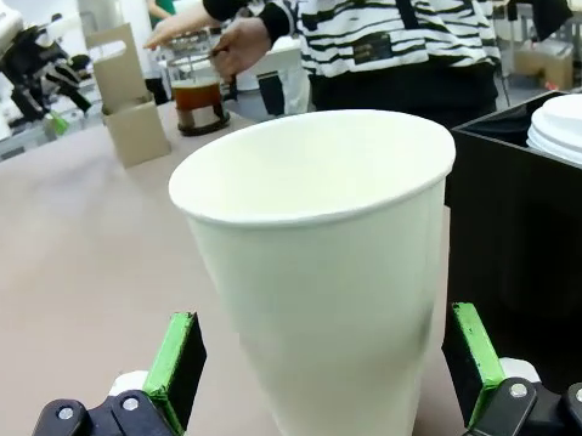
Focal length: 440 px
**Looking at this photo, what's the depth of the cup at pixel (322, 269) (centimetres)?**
approximately 10.8 cm

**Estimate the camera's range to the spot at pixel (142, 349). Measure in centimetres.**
approximately 30.6 cm

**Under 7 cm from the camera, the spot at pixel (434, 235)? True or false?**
false

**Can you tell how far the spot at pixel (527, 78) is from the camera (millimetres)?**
approximately 4140 mm

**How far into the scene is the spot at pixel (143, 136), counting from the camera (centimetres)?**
approximately 67.6 cm

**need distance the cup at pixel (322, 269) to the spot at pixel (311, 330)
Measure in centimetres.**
approximately 2.3 cm

